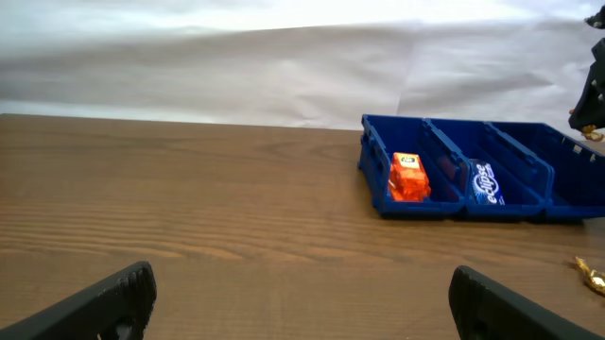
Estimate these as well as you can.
The gripper's remaining advance to be level with the blue pack at pixel x=484, y=183 is 297 millimeters.
The range from the camera to the orange candy at pixel x=408, y=178 is 394 millimeters.
Relative to the end effector, the orange candy at pixel x=408, y=178 falls on the right.
